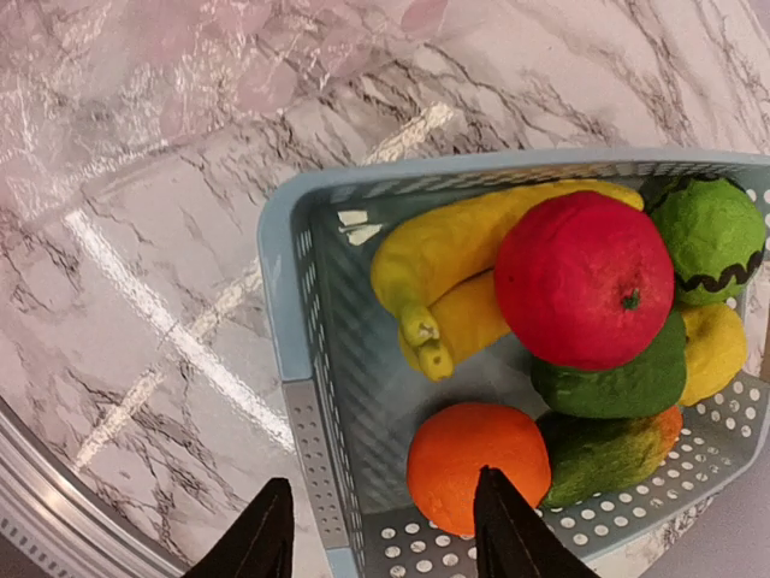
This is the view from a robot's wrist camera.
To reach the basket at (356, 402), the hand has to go left.
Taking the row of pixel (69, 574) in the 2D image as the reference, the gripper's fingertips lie above it.
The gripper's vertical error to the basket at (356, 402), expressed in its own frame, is 3 inches down.
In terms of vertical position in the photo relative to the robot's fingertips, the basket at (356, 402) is further up.
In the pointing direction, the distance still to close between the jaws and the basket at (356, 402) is 4 inches.
